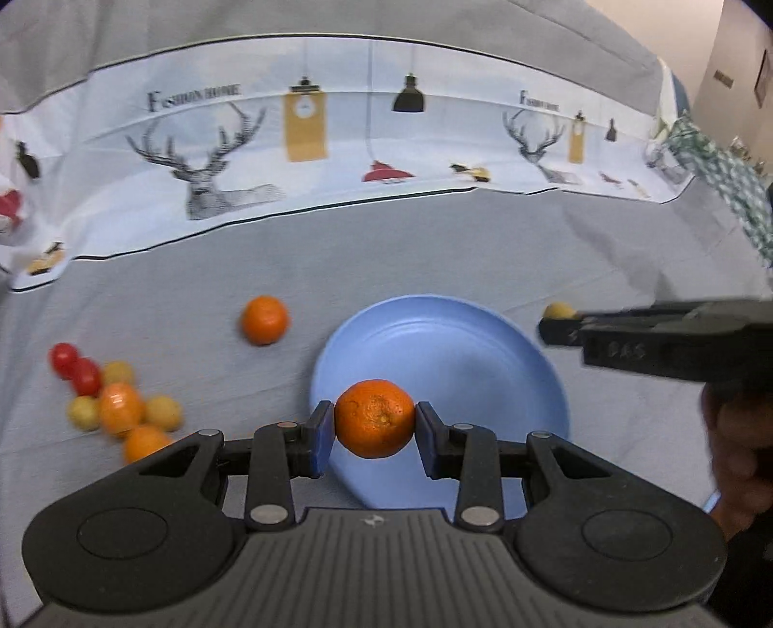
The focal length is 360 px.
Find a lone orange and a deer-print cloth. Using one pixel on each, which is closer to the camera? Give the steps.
Lone orange: pixel (264, 319), depth ≈ 28.1 cm
Deer-print cloth: pixel (338, 145), depth ≈ 50.3 cm
Depths: 28.1 < 50.3
Closer: lone orange
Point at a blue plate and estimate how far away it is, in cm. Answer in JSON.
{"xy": [459, 353], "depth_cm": 31.0}
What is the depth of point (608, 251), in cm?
46.4
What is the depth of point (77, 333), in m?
0.25
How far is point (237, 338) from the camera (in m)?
0.29
